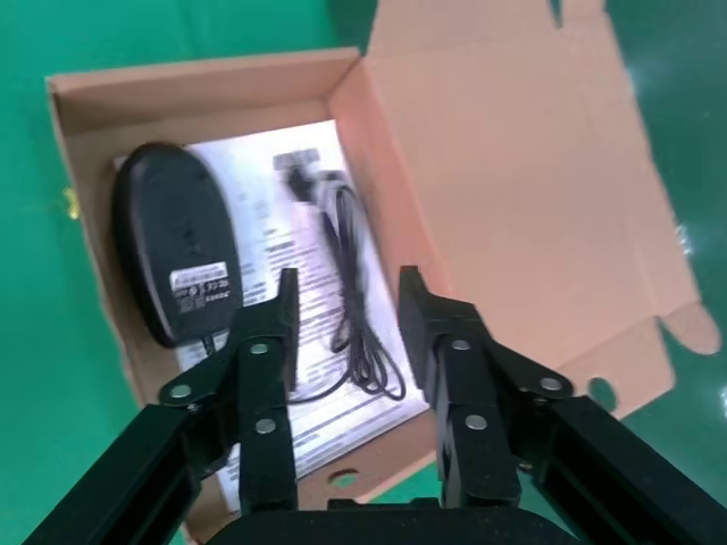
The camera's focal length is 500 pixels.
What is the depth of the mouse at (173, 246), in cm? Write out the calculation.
Real span ≈ 6.3 cm
Opposite edges: (120, 263), (232, 229)
Span in the image = √((232 - 120)² + (263 - 229)²) = 117 px
Depth = focal length × real span / span in the image = 500 × 6.3 / 117 = 26.9 cm
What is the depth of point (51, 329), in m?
0.25
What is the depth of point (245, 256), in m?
0.29
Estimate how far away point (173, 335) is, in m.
0.25
